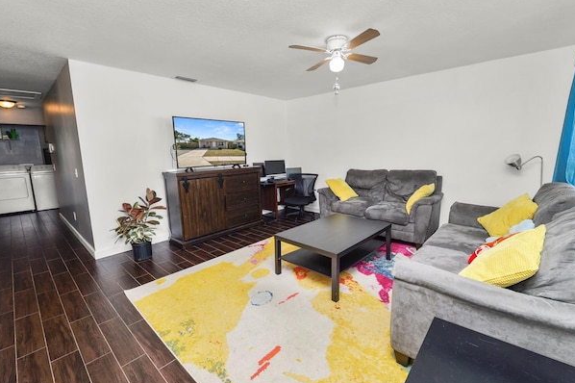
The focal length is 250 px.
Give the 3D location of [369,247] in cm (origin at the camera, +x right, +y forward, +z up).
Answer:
(95, 291, -65)

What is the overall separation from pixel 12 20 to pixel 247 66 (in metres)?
2.14

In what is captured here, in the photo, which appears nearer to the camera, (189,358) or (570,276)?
(570,276)

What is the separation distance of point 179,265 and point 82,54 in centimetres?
257

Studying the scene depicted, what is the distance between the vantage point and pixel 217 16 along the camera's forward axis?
2.07 meters

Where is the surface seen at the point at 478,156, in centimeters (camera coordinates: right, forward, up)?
(264, 350, 49)

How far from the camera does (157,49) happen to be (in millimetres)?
2688

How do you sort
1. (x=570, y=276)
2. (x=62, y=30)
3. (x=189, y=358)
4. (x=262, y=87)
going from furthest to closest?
(x=262, y=87) → (x=62, y=30) → (x=189, y=358) → (x=570, y=276)

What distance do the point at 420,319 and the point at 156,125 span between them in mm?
3886

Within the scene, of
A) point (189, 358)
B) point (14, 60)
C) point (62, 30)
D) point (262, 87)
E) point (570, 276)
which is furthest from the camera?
point (262, 87)

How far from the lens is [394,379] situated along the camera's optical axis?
143 cm

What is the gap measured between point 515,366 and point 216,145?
13.0 feet

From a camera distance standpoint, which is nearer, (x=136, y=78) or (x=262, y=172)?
(x=136, y=78)

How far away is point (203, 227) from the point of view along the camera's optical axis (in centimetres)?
369

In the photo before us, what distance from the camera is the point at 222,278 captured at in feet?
8.64

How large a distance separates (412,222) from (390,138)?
164 cm

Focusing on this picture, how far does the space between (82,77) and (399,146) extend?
4.49 meters

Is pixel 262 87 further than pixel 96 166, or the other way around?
pixel 262 87

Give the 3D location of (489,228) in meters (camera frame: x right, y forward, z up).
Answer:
(1.99, 2.48, -0.36)

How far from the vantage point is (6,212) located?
559 centimetres

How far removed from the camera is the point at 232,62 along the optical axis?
3.13 meters

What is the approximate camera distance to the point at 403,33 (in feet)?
8.01

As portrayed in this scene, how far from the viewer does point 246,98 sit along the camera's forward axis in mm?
4892
